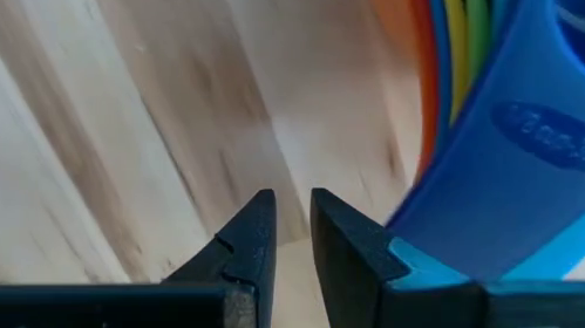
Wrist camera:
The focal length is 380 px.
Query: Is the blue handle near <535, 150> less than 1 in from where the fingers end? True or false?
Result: False.
